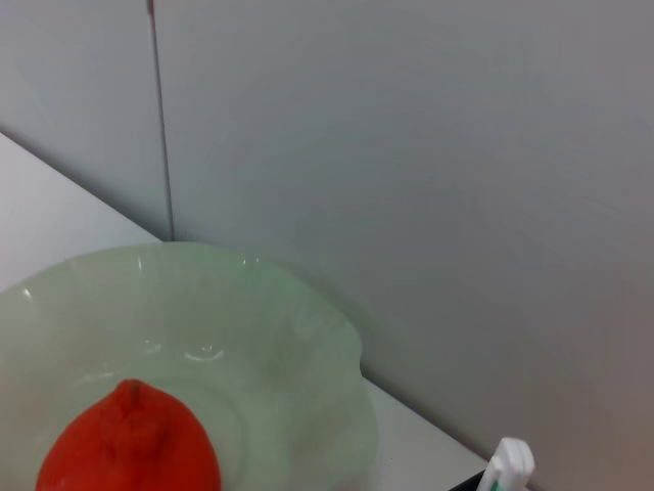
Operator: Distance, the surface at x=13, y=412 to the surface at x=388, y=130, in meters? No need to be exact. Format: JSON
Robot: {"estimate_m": 0.24}
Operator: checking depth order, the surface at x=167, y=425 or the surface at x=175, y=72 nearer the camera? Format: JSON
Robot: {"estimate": "surface at x=167, y=425"}
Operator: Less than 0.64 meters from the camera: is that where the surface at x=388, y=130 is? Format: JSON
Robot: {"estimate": true}
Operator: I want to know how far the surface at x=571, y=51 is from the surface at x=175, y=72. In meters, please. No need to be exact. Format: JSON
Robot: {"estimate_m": 0.24}
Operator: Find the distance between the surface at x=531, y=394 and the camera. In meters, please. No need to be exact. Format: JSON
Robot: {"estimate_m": 0.32}
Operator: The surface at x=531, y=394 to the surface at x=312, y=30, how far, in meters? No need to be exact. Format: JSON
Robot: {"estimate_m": 0.21}
